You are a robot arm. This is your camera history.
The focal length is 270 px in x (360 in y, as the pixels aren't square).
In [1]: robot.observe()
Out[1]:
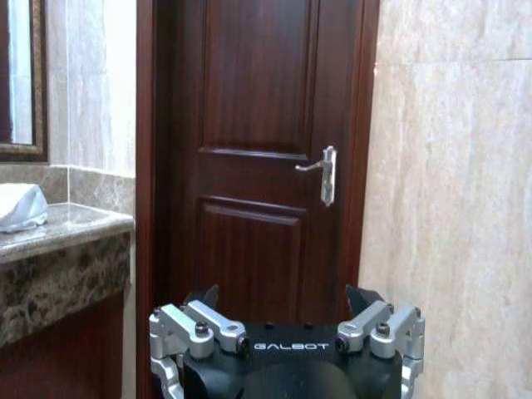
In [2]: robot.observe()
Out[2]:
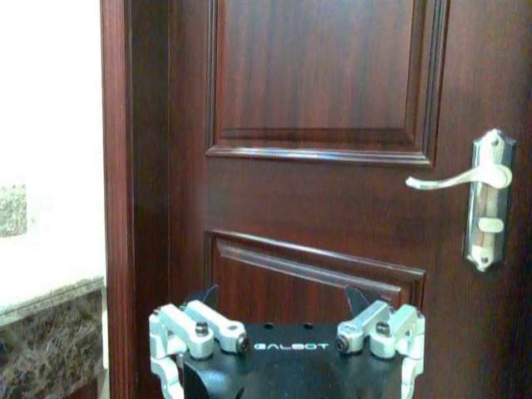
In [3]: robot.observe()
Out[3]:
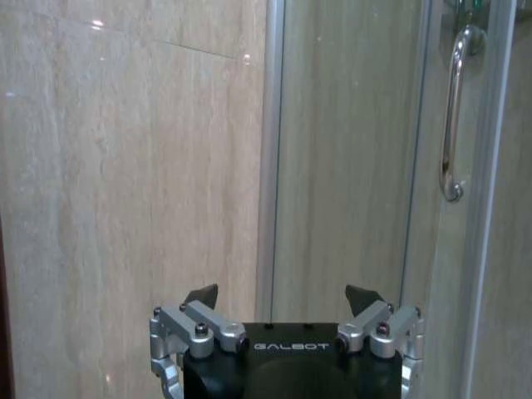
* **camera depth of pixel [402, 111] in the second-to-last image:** 43.3 cm
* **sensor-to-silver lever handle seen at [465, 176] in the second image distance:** 35.9 cm
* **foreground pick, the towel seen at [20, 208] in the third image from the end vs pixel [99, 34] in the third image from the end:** the towel seen at [20, 208] in the third image from the end
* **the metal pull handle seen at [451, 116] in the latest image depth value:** 33.2 cm
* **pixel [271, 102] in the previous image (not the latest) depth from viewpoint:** 53.7 cm
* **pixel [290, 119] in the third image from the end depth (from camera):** 93.5 cm
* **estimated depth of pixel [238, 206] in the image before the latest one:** 58.8 cm
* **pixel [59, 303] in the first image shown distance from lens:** 82.4 cm
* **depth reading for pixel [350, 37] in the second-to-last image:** 46.2 cm
